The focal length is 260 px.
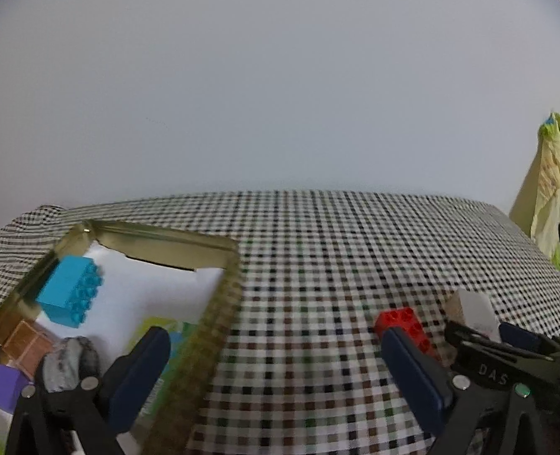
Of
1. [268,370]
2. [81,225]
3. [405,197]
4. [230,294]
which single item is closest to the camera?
[268,370]

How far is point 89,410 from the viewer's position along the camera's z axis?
4.2 cm

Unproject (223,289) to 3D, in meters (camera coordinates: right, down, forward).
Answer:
(-0.034, 0.036, 0.146)

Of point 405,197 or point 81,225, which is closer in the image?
point 81,225

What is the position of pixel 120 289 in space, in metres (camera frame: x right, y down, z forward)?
(-0.130, 0.048, 0.174)

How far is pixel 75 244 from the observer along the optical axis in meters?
0.181

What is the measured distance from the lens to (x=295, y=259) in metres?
0.226

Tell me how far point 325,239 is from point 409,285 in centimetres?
9.5

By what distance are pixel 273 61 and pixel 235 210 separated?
0.616ft

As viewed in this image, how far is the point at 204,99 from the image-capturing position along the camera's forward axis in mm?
277

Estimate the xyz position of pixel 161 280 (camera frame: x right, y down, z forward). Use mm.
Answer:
(-95, 41, 185)

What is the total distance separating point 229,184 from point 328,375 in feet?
0.912

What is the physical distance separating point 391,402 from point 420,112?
35.0 centimetres

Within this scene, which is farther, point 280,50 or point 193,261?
point 280,50

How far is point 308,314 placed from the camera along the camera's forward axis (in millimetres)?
174

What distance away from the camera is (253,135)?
12.24 inches

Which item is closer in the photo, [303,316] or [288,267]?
[303,316]

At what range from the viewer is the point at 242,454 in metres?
0.091

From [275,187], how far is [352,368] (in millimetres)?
264

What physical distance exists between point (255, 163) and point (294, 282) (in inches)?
7.50

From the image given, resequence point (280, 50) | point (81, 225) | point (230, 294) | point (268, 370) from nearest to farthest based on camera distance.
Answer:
point (268, 370)
point (230, 294)
point (81, 225)
point (280, 50)

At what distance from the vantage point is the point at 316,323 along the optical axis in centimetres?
16.8

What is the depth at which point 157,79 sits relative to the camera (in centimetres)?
25.2
